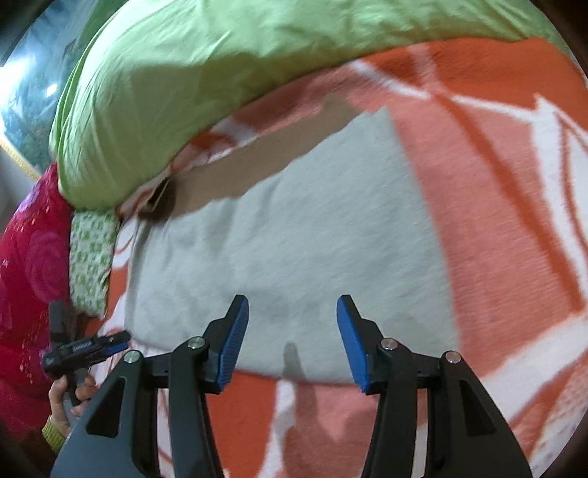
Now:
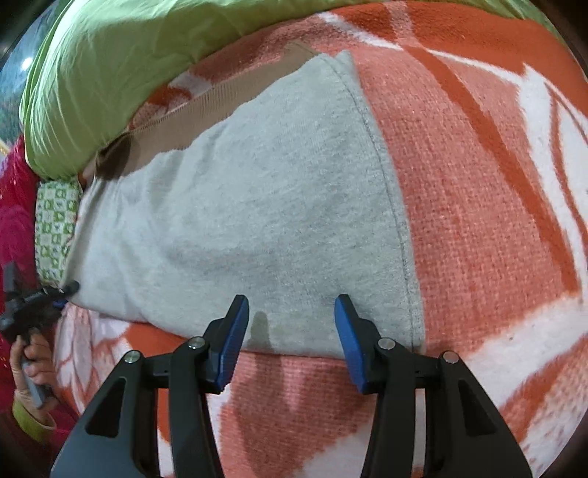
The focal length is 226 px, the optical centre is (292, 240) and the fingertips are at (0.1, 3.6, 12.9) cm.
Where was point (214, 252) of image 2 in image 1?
[281, 300]
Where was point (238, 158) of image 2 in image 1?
[295, 215]
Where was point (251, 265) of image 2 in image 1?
[314, 313]
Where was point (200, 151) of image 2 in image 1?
[256, 203]
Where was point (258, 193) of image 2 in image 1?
[318, 250]
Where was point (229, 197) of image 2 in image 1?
[293, 253]
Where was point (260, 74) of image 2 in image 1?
[305, 128]
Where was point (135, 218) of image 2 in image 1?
[189, 262]
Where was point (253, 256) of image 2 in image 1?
[316, 306]
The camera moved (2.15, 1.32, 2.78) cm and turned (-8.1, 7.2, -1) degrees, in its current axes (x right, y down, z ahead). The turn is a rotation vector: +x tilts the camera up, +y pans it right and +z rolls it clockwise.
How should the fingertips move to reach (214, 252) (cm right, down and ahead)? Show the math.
Same point in image 1: (281, 300)
Lens distortion: too large to triangulate
Depth: about 15.5 cm
Right of the camera: about -5.6 cm
Down from the camera: about 0.8 cm
From the fingertips = (right, down, depth) - fingertips = (-5.6, 0.8, 15.5) - (0.1, 3.6, 12.9) = (-5.7, -2.8, 2.6) cm
Would closing now pinch that exact spot? no
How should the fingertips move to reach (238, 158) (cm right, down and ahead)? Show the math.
Same point in image 1: (295, 215)
Lens distortion: too large to triangulate
Depth: about 16.5 cm
Right of the camera: about -4.2 cm
Down from the camera: about -6.4 cm
From the fingertips = (right, down, depth) - fingertips = (-4.2, -6.4, 16.5) - (0.1, 3.6, 12.9) = (-4.3, -10.0, 3.6) cm
Would closing now pinch that exact spot? no
